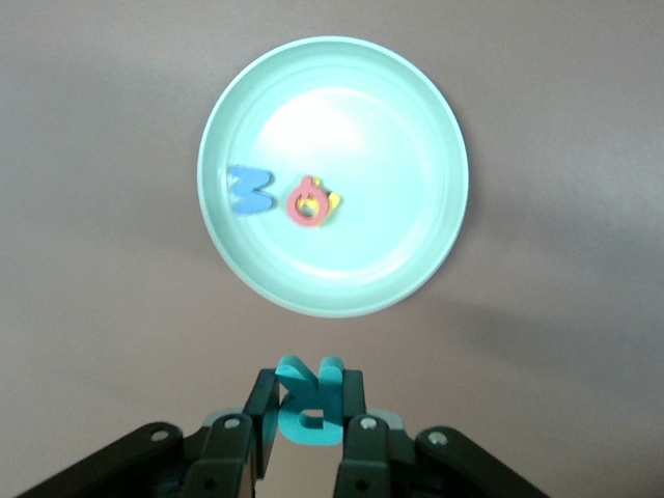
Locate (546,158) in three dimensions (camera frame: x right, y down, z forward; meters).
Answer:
(0.149, -0.067, 0.283)

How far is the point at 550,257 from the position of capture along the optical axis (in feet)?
0.981

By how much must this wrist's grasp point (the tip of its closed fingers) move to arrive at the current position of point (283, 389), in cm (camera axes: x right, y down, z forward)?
(-2.2, 2.2, 8.4)

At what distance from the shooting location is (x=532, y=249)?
300mm

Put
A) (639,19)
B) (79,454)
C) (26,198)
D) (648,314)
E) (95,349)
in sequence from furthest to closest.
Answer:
(79,454)
(95,349)
(26,198)
(648,314)
(639,19)

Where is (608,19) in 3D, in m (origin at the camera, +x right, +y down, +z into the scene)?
(0.175, -0.150, 0.256)

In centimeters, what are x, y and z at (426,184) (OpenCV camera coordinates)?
(6.7, -5.1, 29.4)

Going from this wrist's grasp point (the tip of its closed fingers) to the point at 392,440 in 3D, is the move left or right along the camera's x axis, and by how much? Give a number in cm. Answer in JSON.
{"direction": "right", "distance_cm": 2.7}

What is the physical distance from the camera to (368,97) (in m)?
0.288

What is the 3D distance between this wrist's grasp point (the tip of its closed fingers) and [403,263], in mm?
166

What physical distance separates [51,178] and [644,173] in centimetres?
47.6

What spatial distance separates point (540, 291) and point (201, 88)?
0.306 m

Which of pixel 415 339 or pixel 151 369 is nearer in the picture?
pixel 415 339

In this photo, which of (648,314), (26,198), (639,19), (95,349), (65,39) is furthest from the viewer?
(95,349)

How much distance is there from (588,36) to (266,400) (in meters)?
0.296

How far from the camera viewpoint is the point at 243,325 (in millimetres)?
362

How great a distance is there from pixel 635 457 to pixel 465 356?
16.1 cm

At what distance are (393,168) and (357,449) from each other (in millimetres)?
229

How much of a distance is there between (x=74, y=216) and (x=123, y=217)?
0.168ft

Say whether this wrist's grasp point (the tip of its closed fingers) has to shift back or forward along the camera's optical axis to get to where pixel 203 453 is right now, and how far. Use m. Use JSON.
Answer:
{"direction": "back", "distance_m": 0.065}

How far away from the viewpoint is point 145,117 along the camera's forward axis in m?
0.329

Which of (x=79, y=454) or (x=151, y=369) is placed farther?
(x=79, y=454)

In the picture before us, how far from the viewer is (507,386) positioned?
0.331 m

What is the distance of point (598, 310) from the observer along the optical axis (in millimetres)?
303

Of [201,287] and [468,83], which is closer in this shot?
[468,83]

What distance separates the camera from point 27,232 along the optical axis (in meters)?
0.378

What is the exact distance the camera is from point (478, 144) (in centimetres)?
28.8
